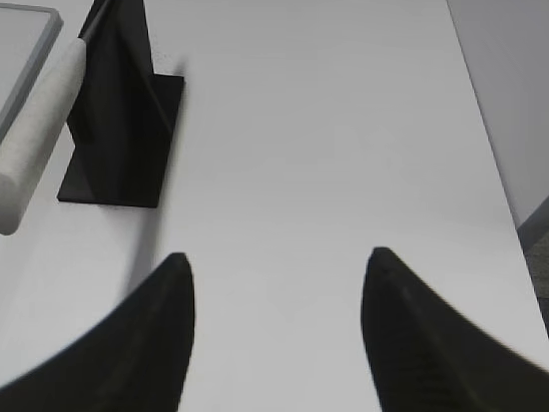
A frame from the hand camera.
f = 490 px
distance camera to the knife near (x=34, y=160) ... 10 inches
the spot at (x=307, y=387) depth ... 13 inches
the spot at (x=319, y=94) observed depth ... 19 inches
